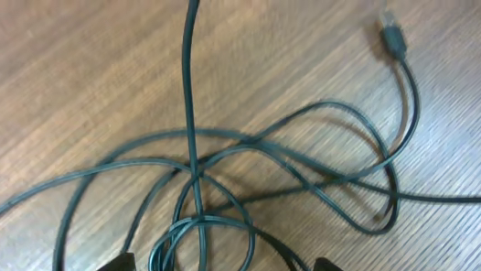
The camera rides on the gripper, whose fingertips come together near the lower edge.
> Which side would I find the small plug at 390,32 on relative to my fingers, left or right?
Right
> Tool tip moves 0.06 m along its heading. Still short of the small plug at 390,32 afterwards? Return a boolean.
True
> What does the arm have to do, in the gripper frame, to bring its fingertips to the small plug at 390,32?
Right: 0.107 m, up: 0.066 m and forward: 0.141 m
